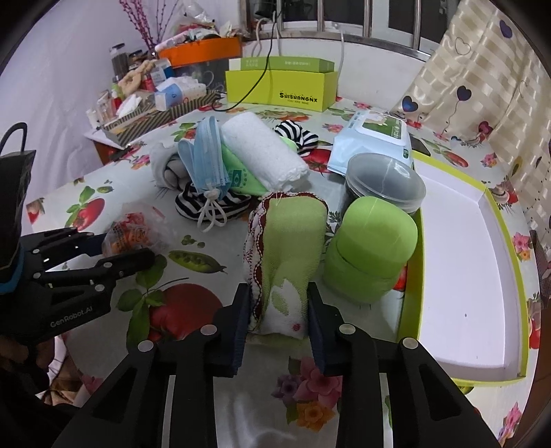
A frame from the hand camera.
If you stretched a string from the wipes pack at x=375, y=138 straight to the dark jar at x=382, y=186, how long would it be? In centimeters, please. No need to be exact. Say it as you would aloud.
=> nine centimetres
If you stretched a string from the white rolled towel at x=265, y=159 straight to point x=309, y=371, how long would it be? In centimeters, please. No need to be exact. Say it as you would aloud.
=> seventeen centimetres
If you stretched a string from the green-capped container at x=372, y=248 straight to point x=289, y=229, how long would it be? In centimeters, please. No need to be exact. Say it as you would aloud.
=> five centimetres
